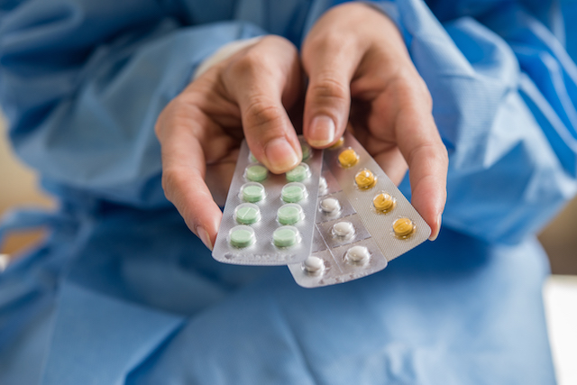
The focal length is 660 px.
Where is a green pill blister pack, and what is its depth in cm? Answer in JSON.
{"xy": [270, 212], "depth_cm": 33.1}
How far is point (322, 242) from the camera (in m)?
0.32
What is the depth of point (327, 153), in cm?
36.3
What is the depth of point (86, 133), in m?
0.48
